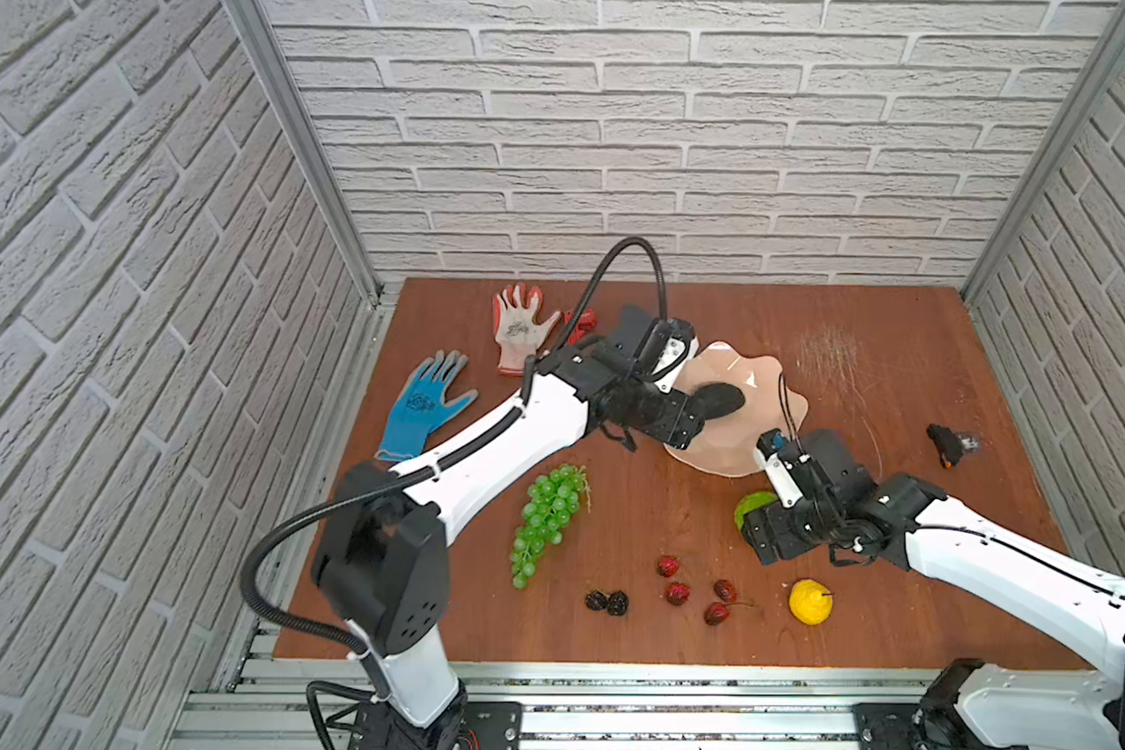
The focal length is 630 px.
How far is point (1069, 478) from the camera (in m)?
0.997
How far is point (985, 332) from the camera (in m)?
1.259
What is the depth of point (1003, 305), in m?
1.188
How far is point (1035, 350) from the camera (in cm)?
109.9
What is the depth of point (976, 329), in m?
1.279
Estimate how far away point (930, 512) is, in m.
0.581
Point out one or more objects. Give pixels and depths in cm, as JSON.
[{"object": "red cherry pair", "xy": [667, 566], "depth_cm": 87.1}, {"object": "yellow lemon", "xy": [811, 602], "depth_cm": 81.8}, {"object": "black utility knife", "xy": [950, 445], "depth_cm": 101.5}]
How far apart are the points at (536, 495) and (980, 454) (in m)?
0.715
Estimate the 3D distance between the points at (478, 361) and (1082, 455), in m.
0.995
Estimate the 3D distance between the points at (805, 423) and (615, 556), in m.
0.357
